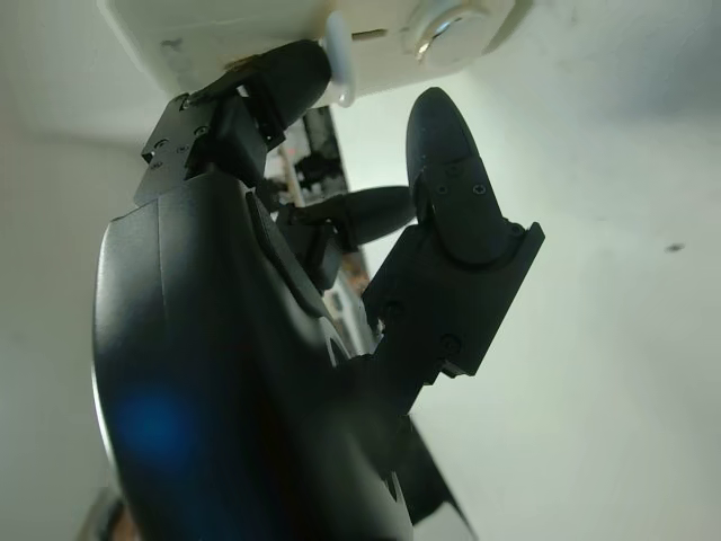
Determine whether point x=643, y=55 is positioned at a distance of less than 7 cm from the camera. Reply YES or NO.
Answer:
NO.
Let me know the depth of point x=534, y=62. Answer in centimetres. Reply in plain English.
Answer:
Point x=534, y=62 sits 19.2 cm from the camera.
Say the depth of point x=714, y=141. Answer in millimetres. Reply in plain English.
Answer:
In this image, the depth of point x=714, y=141 is roughly 125 mm.
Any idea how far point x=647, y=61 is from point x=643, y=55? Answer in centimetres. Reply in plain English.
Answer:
In the real scene, point x=647, y=61 and point x=643, y=55 are separated by 0.3 cm, point to point.
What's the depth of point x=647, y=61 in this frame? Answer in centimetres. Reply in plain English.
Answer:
Relative to the camera, point x=647, y=61 sits at a depth of 13.9 cm.
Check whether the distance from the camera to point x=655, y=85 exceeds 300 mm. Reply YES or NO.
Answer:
NO.
